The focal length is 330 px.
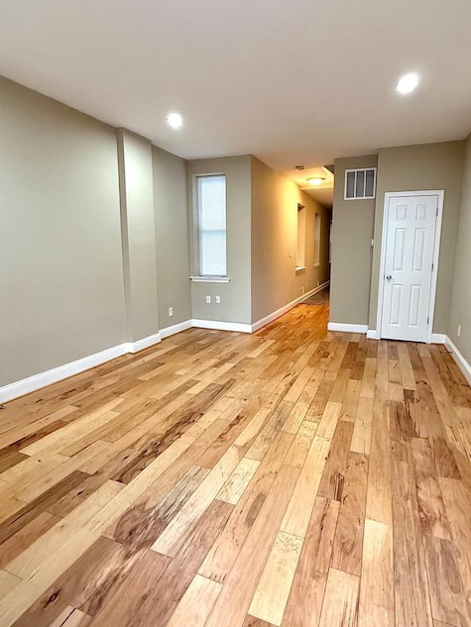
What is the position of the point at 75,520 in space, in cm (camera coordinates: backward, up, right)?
(-164, -96, -74)

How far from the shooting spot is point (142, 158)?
4.01 metres

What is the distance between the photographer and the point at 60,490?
1837 millimetres

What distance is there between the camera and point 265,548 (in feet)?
4.76

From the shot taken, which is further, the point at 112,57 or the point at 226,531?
the point at 112,57

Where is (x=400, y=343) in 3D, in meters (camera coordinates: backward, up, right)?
(-4.45, -0.39, 2.25)

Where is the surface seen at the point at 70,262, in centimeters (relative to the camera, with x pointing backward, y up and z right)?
(-333, 51, -160)

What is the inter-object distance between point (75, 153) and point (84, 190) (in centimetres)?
35

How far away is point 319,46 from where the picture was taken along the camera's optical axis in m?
2.13

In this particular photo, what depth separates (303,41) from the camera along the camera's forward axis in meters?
2.08

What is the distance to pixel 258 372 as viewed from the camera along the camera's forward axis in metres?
3.43

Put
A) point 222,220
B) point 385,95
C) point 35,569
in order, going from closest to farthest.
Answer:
point 35,569
point 385,95
point 222,220

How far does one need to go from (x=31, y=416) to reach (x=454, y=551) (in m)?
2.76

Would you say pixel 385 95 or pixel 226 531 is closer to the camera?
pixel 226 531

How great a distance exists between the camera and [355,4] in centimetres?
176

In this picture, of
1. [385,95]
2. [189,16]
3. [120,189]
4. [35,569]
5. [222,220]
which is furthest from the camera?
[222,220]

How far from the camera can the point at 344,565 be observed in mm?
1365

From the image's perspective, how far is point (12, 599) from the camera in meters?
1.29

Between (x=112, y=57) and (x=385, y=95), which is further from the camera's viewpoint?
(x=385, y=95)

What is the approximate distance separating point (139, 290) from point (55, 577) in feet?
10.2

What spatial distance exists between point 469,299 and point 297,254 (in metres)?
4.15

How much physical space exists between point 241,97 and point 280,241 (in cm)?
317

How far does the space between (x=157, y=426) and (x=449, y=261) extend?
13.1 feet
